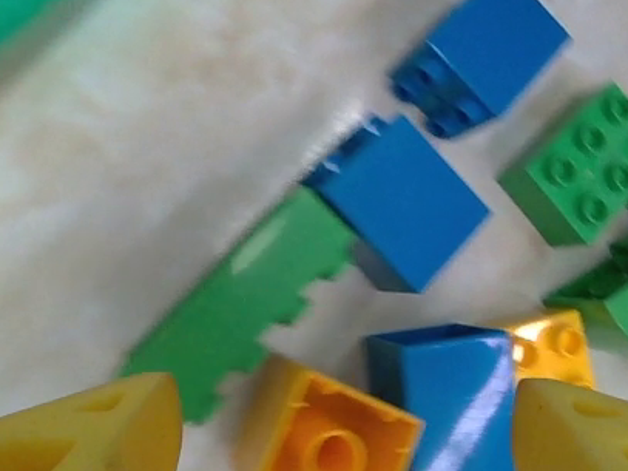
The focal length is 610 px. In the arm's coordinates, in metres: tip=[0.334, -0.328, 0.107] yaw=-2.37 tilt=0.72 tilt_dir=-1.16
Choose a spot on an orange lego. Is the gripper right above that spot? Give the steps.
Orange lego: at (329, 459)
Going straight down, the gripper lands at: (280, 375)
Error right in the image ≈ 0.012 m
Error up in the image ≈ -0.020 m
Image right, in the arm's axes = (cos(yaw), sin(yaw)) = (cos(-2.37), sin(-2.37)) = (-0.717, -0.697)
Image up, in the arm's axes = (-sin(yaw), cos(yaw)) = (0.697, -0.717)
Move = error right × image right + error up × image up = 0.012 × (-0.717, -0.697) + (-0.020) × (0.697, -0.717) = (-0.023, 0.006) m
Goal = tip + move = (0.334, -0.328) + (-0.023, 0.006) = (0.311, -0.322) m
Distance to move = √((-0.023)² + 0.006²) = 0.024 m
Lined up (within 0.02 m)? 0.024 ≥ 0.02, so no
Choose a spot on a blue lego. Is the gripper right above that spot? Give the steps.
Blue lego: at (452, 405)
Going straight down, the gripper lands at: (280, 375)
Error right in the image ≈ 0.045 m
Error up in the image ≈ -0.009 m
Image right, in the arm's axes = (cos(yaw), sin(yaw)) = (cos(-2.37), sin(-2.37)) = (-0.717, -0.697)
Image up, in the arm's axes = (-sin(yaw), cos(yaw)) = (0.697, -0.717)
Move = error right × image right + error up × image up = 0.045 × (-0.717, -0.697) + (-0.009) × (0.697, -0.717) = (-0.039, -0.025) m
Goal = tip + move = (0.334, -0.328) + (-0.039, -0.025) = (0.295, -0.353) m
Distance to move = √((-0.039)² + (-0.025)²) = 0.046 m
Lined up (within 0.02 m)? 0.046 ≥ 0.02, so no
